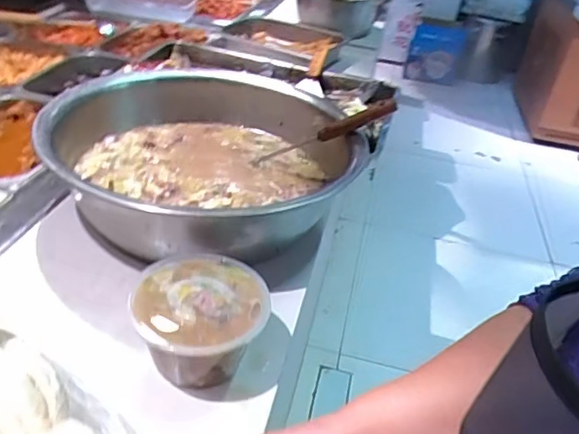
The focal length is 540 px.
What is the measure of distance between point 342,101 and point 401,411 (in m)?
0.961

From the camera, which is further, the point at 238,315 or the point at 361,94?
the point at 361,94

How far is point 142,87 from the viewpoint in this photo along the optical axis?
2.980 feet

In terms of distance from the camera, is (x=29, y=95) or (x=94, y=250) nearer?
(x=94, y=250)

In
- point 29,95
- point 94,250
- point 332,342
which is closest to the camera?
point 94,250

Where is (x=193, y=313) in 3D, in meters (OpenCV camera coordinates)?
(-0.096, 0.097, 0.540)

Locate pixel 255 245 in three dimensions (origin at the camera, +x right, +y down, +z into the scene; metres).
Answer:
(-0.045, 0.039, 0.725)

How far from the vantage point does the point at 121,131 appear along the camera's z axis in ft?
2.887

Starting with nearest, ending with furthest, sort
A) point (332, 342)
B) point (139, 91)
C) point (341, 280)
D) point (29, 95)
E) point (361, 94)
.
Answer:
point (139, 91) < point (29, 95) < point (361, 94) < point (332, 342) < point (341, 280)

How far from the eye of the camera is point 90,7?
1.616m

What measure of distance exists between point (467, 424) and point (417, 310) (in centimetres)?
174.8

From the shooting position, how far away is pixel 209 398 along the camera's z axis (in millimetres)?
561

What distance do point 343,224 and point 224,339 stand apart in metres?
1.744

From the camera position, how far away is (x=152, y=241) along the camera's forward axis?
0.665 meters

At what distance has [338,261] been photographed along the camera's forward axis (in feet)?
6.639

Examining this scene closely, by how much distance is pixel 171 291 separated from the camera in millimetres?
567

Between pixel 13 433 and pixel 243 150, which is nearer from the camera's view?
pixel 13 433

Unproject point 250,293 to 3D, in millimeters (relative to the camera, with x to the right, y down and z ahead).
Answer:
(-43, 83, 583)

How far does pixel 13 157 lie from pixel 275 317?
0.668 metres

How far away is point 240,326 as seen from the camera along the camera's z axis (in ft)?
1.772

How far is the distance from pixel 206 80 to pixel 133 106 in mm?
138

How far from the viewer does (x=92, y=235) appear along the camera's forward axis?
0.740m

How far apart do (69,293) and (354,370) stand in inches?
46.86
